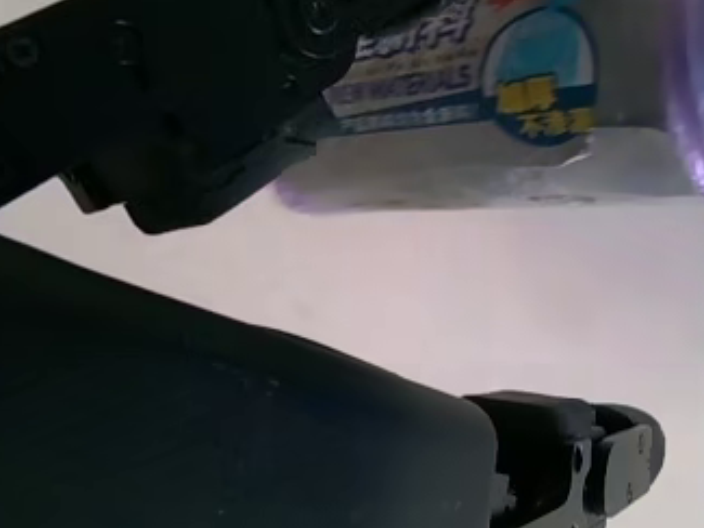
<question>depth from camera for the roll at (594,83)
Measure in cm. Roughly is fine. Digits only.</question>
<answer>14</answer>
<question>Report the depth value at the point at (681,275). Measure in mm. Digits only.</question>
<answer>239</answer>
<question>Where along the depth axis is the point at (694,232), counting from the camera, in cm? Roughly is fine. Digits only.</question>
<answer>22</answer>
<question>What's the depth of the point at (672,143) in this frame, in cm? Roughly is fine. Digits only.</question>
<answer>14</answer>
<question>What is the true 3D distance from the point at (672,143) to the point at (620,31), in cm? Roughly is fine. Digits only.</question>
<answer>2</answer>
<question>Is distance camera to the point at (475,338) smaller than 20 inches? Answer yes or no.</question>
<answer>yes</answer>
